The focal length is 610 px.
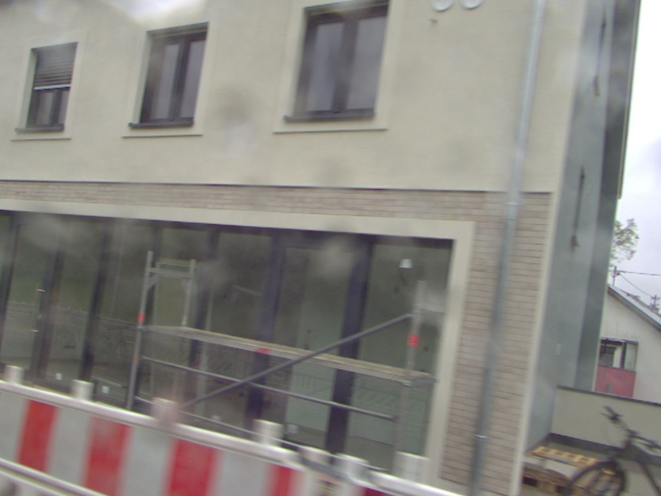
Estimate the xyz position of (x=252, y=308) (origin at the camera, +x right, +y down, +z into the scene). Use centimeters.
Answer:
(-174, 129, 1331)

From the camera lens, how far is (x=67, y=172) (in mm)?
8838

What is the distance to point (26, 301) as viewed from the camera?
10840mm

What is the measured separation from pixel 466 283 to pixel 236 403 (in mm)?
5376

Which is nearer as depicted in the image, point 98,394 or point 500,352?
point 500,352

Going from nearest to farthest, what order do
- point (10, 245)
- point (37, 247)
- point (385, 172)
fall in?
point (385, 172) < point (10, 245) < point (37, 247)

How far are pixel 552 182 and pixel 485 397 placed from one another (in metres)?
2.00

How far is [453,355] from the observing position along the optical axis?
5967 millimetres

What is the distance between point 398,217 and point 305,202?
1.13 meters

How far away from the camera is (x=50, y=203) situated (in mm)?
8858

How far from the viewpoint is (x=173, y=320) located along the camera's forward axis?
25.6 feet

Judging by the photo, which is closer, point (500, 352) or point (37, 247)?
point (500, 352)

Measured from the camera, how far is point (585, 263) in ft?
47.1

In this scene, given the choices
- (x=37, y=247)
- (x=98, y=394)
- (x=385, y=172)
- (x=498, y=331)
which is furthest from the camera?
(x=37, y=247)

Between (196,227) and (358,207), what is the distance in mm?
2259

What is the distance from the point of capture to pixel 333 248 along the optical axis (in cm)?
687

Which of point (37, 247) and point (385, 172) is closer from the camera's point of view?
point (385, 172)

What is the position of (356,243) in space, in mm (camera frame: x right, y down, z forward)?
(279, -44, 6753)

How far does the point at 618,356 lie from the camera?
3510cm

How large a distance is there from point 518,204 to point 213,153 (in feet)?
12.4

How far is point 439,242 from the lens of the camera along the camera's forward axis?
638cm

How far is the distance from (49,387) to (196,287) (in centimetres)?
284

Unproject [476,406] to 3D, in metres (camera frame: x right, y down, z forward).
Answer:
(1.37, 1.45, 5.80)
